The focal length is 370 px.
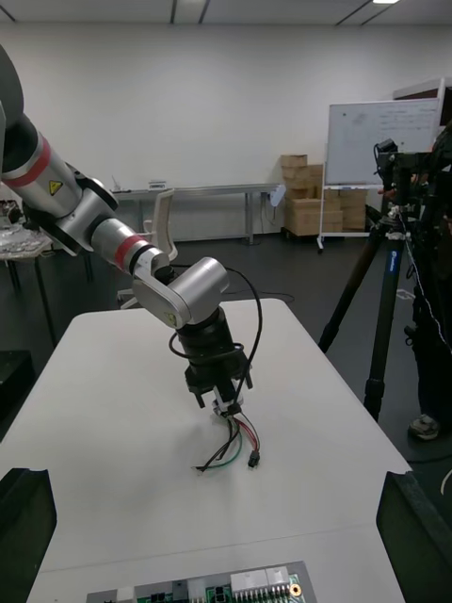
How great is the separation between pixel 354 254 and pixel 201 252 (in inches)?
74.03

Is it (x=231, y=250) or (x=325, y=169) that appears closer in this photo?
(x=325, y=169)

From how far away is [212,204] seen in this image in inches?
198.89

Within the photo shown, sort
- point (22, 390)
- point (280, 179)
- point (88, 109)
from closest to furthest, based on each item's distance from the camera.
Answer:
point (22, 390) → point (88, 109) → point (280, 179)

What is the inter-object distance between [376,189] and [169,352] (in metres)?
4.835

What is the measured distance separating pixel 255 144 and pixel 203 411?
4695 mm

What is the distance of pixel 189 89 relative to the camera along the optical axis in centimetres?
454.1

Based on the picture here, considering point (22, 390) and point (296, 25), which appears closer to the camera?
point (22, 390)

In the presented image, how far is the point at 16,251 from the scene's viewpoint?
92.85 inches

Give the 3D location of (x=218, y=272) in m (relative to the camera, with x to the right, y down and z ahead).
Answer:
(-0.003, -0.048, 0.594)

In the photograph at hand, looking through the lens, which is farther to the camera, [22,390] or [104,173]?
[104,173]

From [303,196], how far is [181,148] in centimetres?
170.3

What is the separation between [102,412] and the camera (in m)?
0.777

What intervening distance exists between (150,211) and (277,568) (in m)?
4.786

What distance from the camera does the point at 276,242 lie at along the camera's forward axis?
5026mm

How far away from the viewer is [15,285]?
148.24 inches

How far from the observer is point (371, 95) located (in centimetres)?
484.1

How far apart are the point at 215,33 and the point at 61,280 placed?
3.429 meters

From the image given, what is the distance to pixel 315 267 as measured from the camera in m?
4.048

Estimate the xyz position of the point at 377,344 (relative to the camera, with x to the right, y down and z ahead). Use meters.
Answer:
(0.424, 0.114, 1.003)

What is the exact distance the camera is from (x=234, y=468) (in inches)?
24.63

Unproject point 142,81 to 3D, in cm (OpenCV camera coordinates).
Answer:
(-94.8, -268.2, 445.0)

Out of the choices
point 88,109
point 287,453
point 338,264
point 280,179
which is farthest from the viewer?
point 280,179
